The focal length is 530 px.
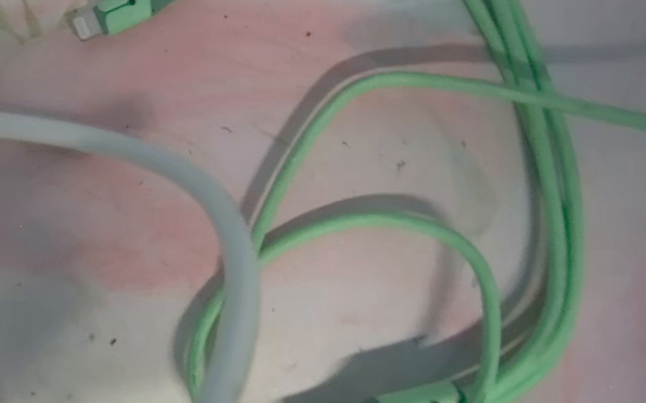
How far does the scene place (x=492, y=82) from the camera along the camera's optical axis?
17.5 centimetres

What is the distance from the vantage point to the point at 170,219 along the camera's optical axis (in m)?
0.138

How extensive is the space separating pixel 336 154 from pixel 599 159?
0.076 metres

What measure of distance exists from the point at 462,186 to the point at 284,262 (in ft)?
0.180

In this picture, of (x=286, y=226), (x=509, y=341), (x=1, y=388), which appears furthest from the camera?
(x=509, y=341)

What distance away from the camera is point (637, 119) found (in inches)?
7.57

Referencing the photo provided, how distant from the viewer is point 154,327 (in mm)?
135

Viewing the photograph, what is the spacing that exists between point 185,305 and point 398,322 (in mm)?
57

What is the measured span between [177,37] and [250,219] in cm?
5.2

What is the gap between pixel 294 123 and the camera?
0.153 m

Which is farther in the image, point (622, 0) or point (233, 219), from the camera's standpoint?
point (622, 0)

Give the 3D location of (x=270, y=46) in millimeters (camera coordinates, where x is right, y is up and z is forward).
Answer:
(-15, 41, 152)

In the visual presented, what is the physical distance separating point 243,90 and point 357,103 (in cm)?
3.3

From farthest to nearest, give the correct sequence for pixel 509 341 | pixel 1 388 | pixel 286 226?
pixel 509 341 → pixel 286 226 → pixel 1 388

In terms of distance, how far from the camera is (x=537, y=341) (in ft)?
0.551

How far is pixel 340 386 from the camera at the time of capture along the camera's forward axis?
153 mm

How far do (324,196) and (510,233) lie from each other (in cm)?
5.3

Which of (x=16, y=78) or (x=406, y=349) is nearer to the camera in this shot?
(x=16, y=78)

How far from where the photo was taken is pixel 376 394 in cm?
15.6

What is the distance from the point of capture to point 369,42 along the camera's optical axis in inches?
6.43

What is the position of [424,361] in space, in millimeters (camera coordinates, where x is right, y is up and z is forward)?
(23, -39, 162)

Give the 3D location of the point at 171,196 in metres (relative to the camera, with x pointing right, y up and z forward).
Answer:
(-0.040, 0.001, 0.138)

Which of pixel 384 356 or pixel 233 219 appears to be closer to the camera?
pixel 233 219
